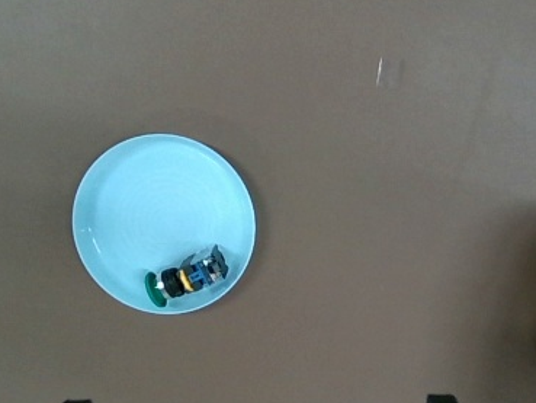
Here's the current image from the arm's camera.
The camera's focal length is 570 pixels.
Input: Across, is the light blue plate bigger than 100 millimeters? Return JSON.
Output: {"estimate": true}
